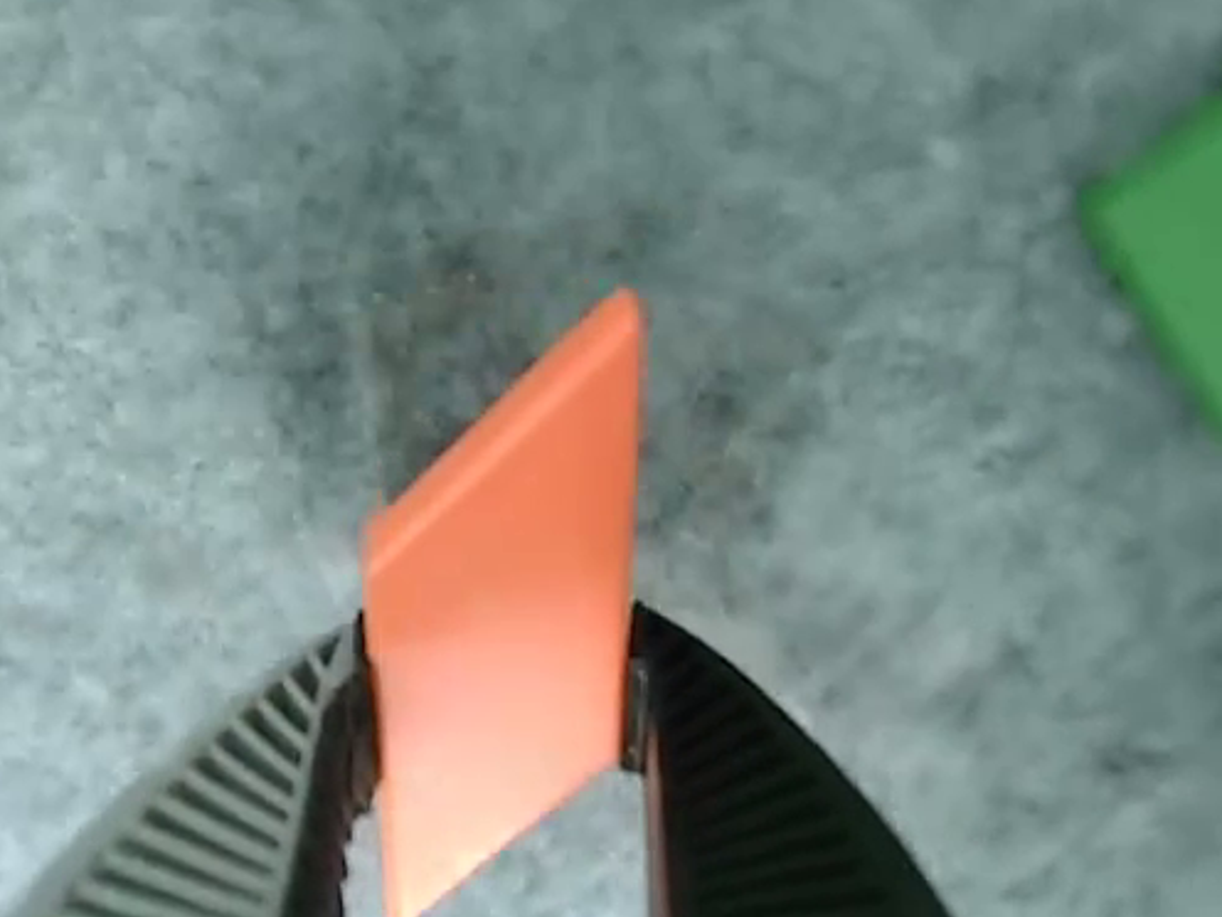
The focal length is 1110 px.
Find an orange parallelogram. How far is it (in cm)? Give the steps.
Position in the image: (498, 568)
Edge pixels: (364, 601), (630, 614)
Size in pixels = √((630 - 364)² + (614 - 601)²) = 266 px
True size ≈ 2.7 cm
Distance = focal length × true size / size in pixels = 1110 × 2.7 / 266 = 11.3 cm
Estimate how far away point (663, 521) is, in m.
0.135
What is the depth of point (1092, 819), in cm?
15.5
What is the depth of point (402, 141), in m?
0.116
